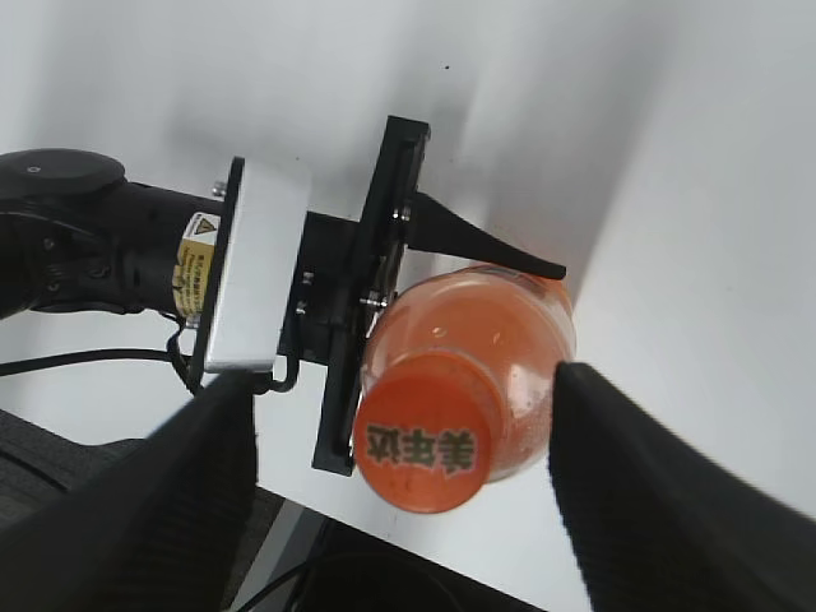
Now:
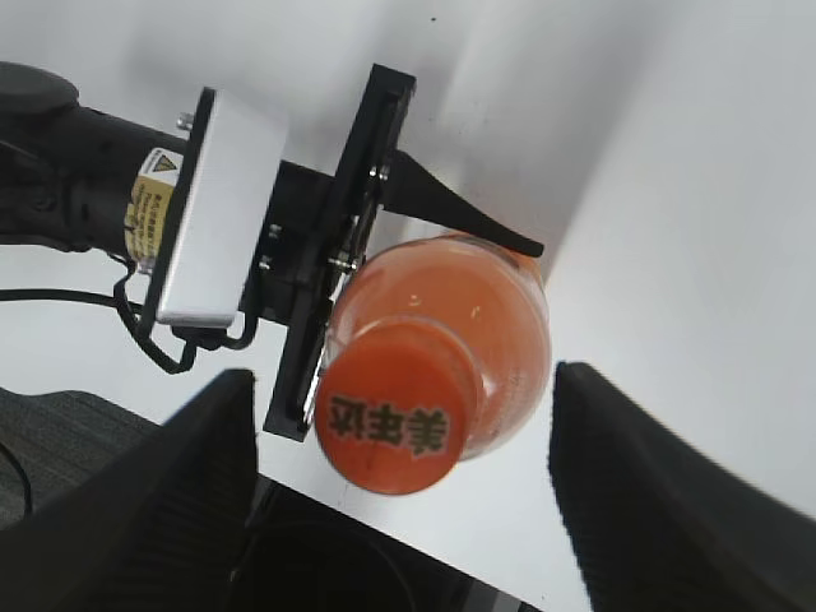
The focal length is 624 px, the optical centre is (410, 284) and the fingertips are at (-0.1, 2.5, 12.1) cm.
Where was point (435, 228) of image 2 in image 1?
[461, 261]
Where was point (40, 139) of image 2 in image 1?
[93, 216]
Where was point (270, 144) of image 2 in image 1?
[295, 202]
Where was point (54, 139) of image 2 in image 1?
[106, 214]
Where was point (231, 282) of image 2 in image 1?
[269, 329]
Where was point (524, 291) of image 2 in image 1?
[543, 314]
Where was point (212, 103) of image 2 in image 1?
[241, 171]
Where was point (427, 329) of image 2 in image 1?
[451, 357]
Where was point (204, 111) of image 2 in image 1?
[235, 178]
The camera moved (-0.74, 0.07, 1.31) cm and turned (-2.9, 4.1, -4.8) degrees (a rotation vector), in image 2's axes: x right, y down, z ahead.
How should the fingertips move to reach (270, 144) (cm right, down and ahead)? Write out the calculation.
Same point in image 1: (295, 202)
Lens distortion: small
Without the rotation = (295, 202) rotated by (2.9, -4.1, 4.8) degrees = (256, 157)
Shift in x = 256 - 270 = -14 px
Pixels from centre = 256 - 410 = -154 px
Depth = (focal length * move right - pixels from centre * move ahead) / shift = (624 * (-0.74) - (-154) * 1.31) / (-14) = (-461.76 - (-201.74)) / (-14) = -260.02 / (-14) = 18.6 cm
Right of the camera = (x - centre x) * depth / focal length = (270 - 410) * 18.6 / 624 = -4.2 cm
Down from the camera = (y - centre y) * depth / focal length = (144 - 284) * 18.6 / 624 = -4.2 cm
Offset = (right, down, depth) - fingertips = (-4.2, -4.2, 18.6) - (-0.1, 2.5, 12.1) = (-4.1, -6.7, 6.5) cm
Between the fingers? no
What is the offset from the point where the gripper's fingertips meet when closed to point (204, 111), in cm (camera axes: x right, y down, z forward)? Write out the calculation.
Same point in image 1: (235, 178)
Lens distortion: small, but there's too little parallax to triangulate reliably
Depth ~ 17.5 cm
Right of the camera = (x - centre x) * depth / focal length = (204 - 410) * 17.5 / 624 = -5.8 cm
Down from the camera = (y - centre y) * depth / focal length = (111 - 284) * 17.5 / 624 = -4.9 cm
Offset = (right, down, depth) - fingertips = (-5.8, -4.9, 17.5) - (-0.1, 2.5, 12.1) = (-5.7, -7.4, 5.4) cm
Between the fingers? no
